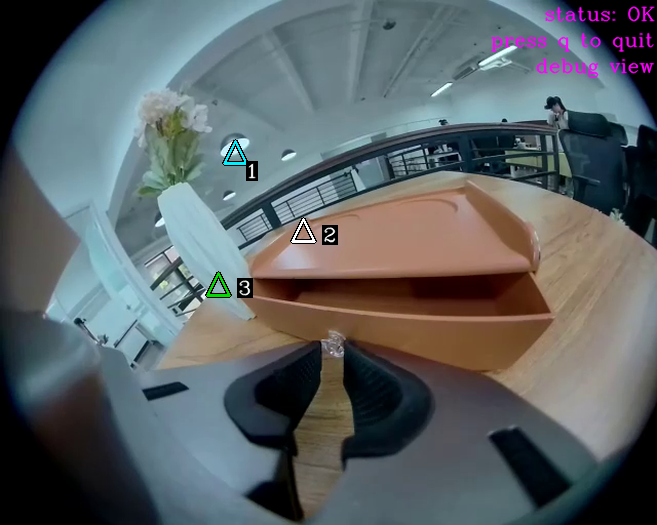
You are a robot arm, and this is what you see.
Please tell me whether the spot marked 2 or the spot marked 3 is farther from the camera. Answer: the spot marked 2
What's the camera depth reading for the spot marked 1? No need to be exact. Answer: 215 cm
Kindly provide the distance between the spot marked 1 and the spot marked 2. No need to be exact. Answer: 319 cm
